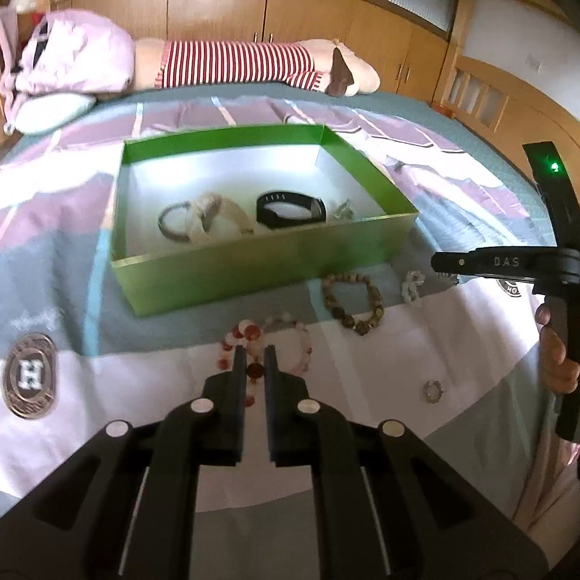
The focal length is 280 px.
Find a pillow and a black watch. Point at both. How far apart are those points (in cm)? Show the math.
Pillow: at (56, 107), depth: about 44.9 cm
Black watch: at (267, 216), depth: about 28.9 cm
Offset in the image plane: about 63.4 cm
Depth offset = 44.9 - 28.9 = 16.0 cm
Straight-line distance = sqrt(offset in the image plane^2 + depth offset^2) = sqrt(63.4^2 + 16.0^2) = 65.4 cm
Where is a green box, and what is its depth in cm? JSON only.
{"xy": [190, 275], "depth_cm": 19.7}
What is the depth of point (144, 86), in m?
0.64
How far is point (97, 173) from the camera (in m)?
0.35
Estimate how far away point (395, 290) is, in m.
0.26
